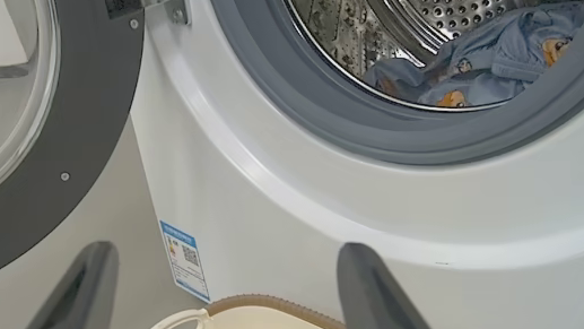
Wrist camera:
camera-to-surface at [210, 71] distance	50.6 cm.
depth at the surface at [23, 154]	43.2 cm.
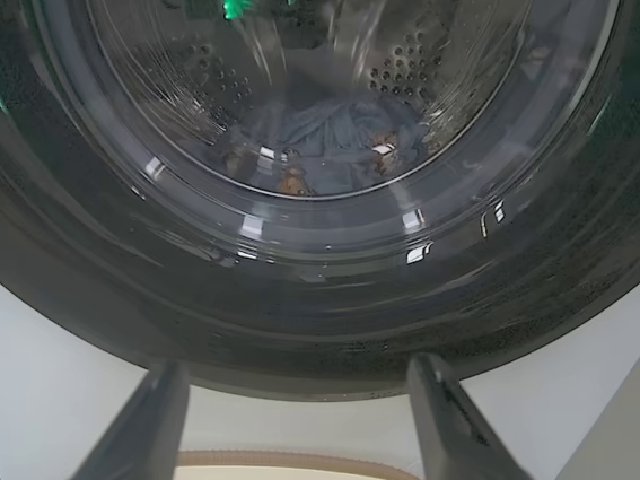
camera-to-surface at [211, 220] distance	35.0 cm.
depth at the surface at [256, 343]	34.8 cm.
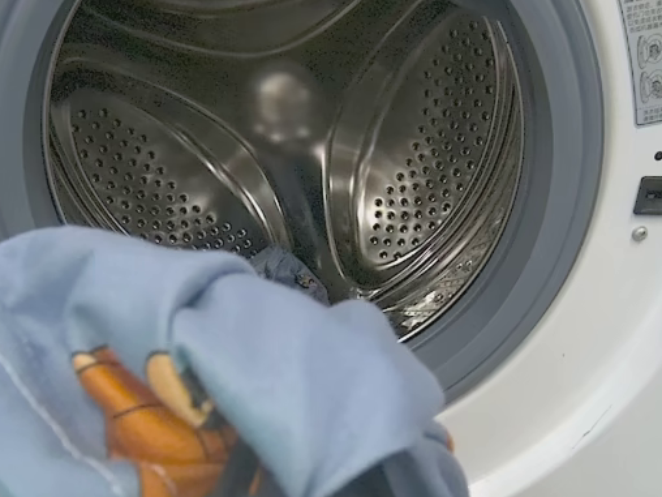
camera-to-surface at [592, 217] distance	35.5 cm.
depth at the surface at [232, 159]	65.8 cm.
